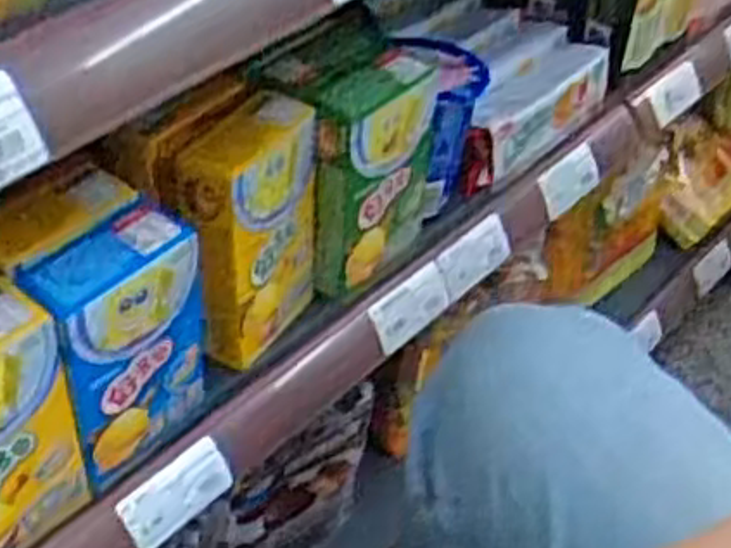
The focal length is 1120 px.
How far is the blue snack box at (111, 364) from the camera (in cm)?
63.1
